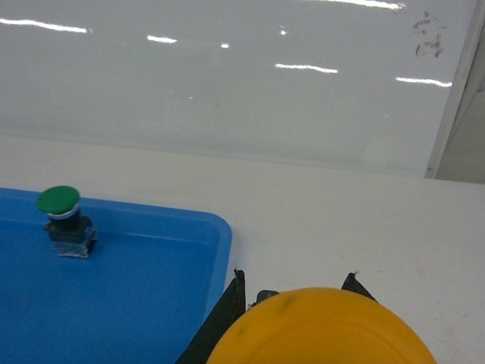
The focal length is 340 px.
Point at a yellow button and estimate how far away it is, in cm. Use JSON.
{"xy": [325, 354], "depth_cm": 6.4}
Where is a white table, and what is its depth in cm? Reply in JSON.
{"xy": [340, 230], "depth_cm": 44.6}
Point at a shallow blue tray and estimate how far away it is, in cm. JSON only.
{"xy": [111, 315], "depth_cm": 31.9}
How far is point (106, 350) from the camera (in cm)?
29.5
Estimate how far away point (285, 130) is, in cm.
54.7
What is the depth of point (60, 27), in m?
0.478
